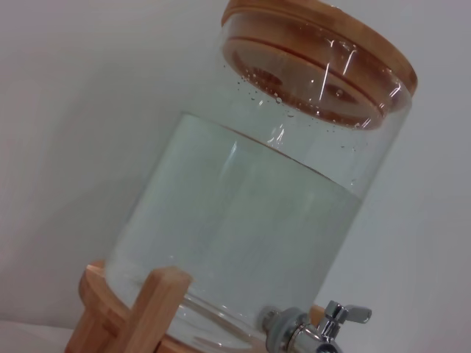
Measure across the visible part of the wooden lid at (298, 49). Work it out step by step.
Real size ~ 13.8 cm
Endpoints: (224, 12), (405, 103)
Size in the image = sqrt((405 - 224)**2 + (103 - 12)**2) = 203 px
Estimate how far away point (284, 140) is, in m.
0.269
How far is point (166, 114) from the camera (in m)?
0.429
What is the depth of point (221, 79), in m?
0.292
